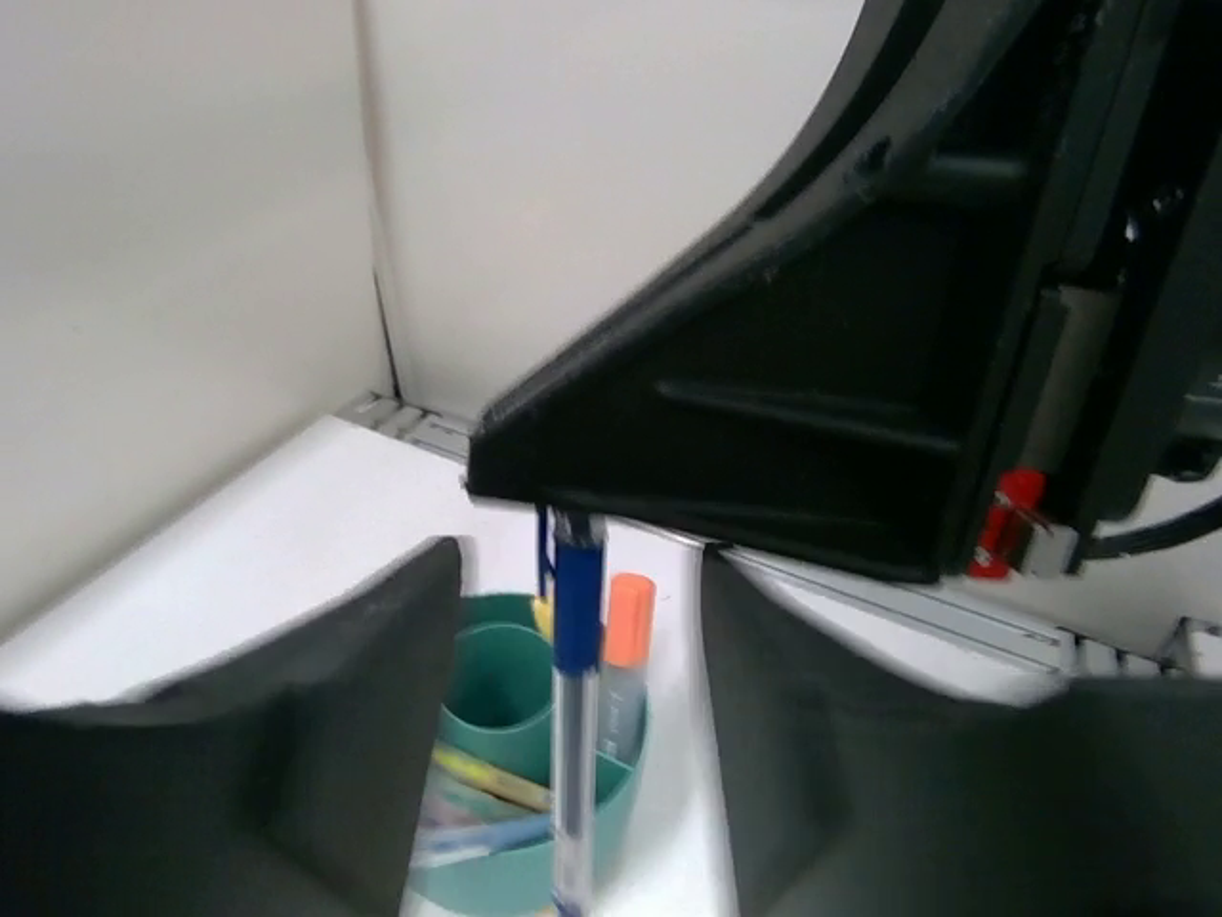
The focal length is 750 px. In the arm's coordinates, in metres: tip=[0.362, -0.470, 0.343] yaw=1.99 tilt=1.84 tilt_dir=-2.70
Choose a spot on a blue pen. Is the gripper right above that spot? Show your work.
Blue pen: at (579, 533)
Going straight down, the gripper lands at: (575, 555)
Gap right in the picture ≈ 0.000 m
Gap up in the picture ≈ -0.007 m, after correcting for the viewing angle (in raw pixels, the point is above the landing spot)
Picture right, in the arm's axes = (cos(yaw), sin(yaw)) = (cos(1.99), sin(1.99)) = (-0.407, 0.913)
Picture up, in the arm's axes = (-sin(yaw), cos(yaw)) = (-0.913, -0.407)
Move = gap right × picture right + gap up × picture up = 0.000 × (-0.407, 0.913) + (-0.007) × (-0.913, -0.407) = (0.006, 0.003) m
Target = tip + move = (0.362, -0.470) + (0.006, 0.003) = (0.368, -0.467) m
Length of the move = √(0.006² + 0.003²) = 0.007 m
Lined up (within 0.02 m)? 0.007 < 0.02, so yes
